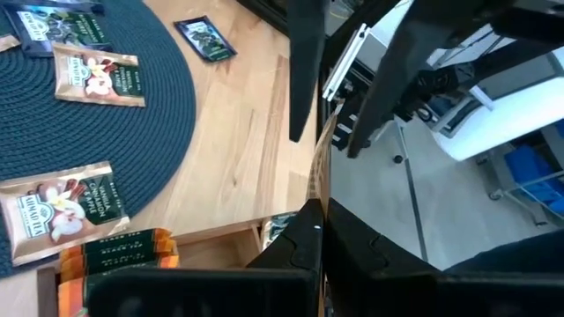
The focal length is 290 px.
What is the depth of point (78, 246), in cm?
17.5
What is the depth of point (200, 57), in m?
0.40
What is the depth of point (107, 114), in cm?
28.6
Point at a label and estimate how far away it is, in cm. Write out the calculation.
Location: (36, 210)
Endpoints: (32, 194), (43, 234)
Apparent span = sqrt((43 - 32)^2 + (234 - 194)^2) = 41 px
Real span: about 3.3 cm
Depth = focal length * real span / apparent span = 290 * 3.3 / 41 = 23.3 cm
